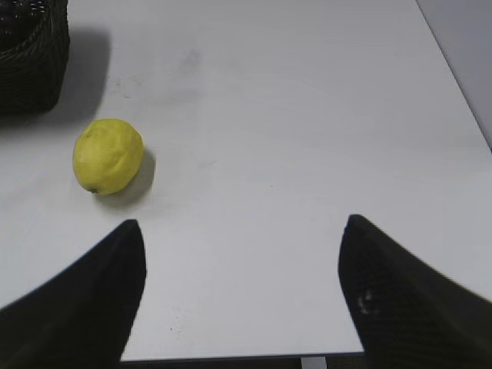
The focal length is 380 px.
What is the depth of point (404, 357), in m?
0.080
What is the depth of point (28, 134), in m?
0.472
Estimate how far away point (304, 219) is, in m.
0.378
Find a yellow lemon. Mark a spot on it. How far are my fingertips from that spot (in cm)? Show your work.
Where the fingertips would meet: pixel (244, 249), depth ≈ 12.1 cm
Yellow lemon: pixel (107, 155), depth ≈ 36.8 cm
Ahead = object depth - fingertip depth = 36.8 - 12.1 = 24.7 cm
Right of the fingertips ≈ -13.5 cm
Down from the fingertips ≈ -4.0 cm
Total distance = sqrt(ahead^2 + right^2 + down^2) = sqrt(24.7^2 + (-13.5)^2 + (-4.0)^2) = 28.4 cm
